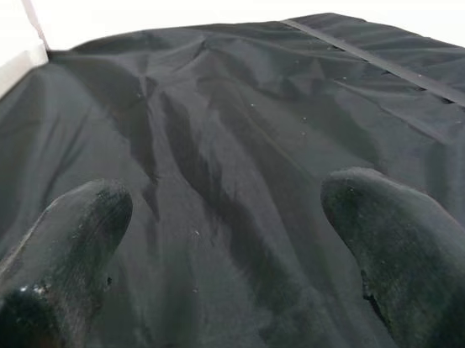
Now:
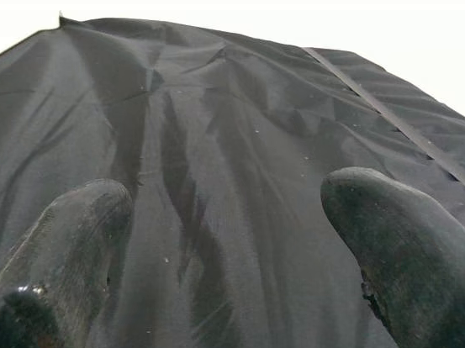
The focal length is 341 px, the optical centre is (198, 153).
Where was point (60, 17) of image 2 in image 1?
[48, 51]
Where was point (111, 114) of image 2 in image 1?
[116, 124]
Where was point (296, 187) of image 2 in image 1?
[299, 143]
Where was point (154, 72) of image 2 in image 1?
[146, 78]
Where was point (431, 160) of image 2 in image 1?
[424, 90]
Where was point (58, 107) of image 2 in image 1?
[67, 129]
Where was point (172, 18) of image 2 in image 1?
[151, 26]
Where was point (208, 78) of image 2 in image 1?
[197, 71]
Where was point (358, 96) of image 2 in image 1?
[343, 51]
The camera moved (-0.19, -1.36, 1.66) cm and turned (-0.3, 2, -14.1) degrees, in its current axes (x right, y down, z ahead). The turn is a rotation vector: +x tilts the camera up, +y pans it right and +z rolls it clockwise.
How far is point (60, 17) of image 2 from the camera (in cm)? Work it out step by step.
In image 1: (48, 51)
Lens distortion: small
Without the rotation = (48, 51) rotated by (0.3, -2, 14.1) degrees = (64, 12)
Parallax in y = 12 - 17 = -5 px, too small to triangulate
Depth ≈ 51.4 cm
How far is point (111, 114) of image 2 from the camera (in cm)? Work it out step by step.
In image 1: (116, 124)
Lens distortion: small
Without the rotation = (116, 124) rotated by (0.3, -2, 14.1) degrees = (113, 101)
Parallax in y = 101 - 114 = -13 px
Pixels from centre = 101 - 153 = -52 px
Depth = (focal length * move down - pixels from centre * move ahead) / parallax = (341 * (-1.36) - (-52) * 1.66) / (-13) = (-463.76 - (-86.32)) / (-13) = -377.44 / (-13) = 29.0 cm
